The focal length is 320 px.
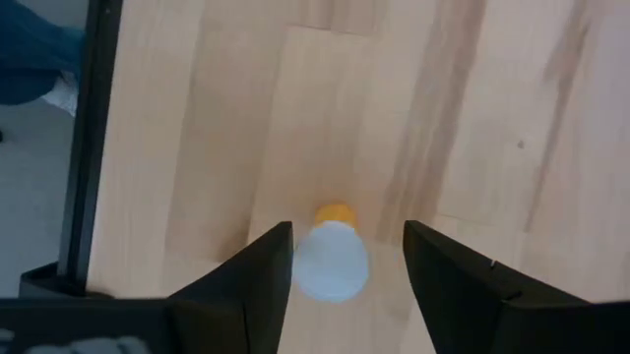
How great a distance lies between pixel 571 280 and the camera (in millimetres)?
157

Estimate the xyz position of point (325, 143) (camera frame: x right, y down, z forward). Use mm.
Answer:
(5, -18, 164)

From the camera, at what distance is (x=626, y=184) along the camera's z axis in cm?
15.1

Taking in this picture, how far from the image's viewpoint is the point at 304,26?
0.525ft

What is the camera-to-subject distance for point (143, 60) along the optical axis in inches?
6.72

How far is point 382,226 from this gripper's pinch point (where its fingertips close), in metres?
0.06

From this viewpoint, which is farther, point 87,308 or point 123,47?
point 123,47

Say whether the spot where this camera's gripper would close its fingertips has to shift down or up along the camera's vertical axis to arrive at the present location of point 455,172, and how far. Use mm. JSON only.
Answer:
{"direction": "up", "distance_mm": 22}

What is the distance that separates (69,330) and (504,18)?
18.9 cm

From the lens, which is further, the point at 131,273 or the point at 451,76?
the point at 131,273

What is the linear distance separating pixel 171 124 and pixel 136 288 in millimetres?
98

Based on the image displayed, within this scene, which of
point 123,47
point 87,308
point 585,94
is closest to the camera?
point 87,308

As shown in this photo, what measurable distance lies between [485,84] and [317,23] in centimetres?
8.8

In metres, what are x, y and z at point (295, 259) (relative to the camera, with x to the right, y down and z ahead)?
(-0.007, 0.026, 0.105)

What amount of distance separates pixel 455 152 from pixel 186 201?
0.14 m

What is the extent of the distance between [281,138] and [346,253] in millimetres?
83

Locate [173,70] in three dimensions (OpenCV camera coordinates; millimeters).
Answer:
(-77, -58, 169)

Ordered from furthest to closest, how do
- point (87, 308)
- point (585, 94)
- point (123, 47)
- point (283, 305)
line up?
point (123, 47)
point (585, 94)
point (283, 305)
point (87, 308)

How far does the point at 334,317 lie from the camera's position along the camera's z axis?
17.2 cm

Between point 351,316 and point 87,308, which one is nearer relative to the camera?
point 87,308

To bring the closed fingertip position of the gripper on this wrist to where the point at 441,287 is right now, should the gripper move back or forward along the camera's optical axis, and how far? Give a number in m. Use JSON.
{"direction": "back", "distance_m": 0.031}

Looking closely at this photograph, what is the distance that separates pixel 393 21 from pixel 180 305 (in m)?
0.16

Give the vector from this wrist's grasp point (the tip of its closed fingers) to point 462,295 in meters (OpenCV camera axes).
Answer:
(0.022, 0.007, -0.039)

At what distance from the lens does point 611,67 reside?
14.7 cm

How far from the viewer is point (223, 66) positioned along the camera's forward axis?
16.6 centimetres

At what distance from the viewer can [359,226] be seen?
0.546ft

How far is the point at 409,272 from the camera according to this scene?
0.10 meters
